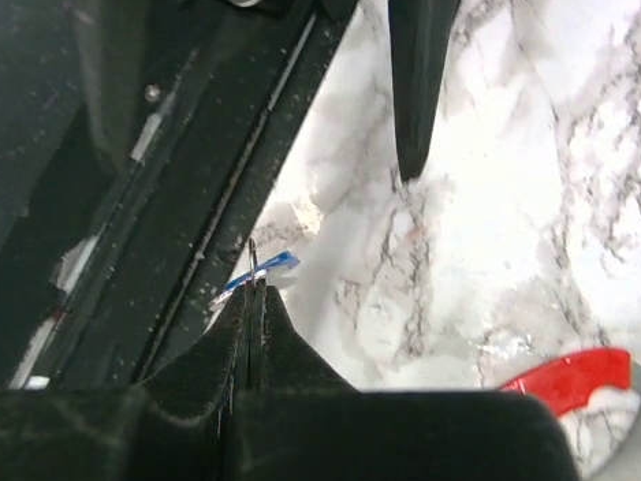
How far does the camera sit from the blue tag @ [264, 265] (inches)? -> 12.5 in
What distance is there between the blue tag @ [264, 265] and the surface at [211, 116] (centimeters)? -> 11.3 cm
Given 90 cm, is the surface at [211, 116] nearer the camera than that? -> yes
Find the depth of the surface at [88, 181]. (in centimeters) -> 34.8 cm
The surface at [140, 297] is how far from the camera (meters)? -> 0.325 m
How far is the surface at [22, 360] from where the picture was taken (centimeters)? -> 31.6 cm
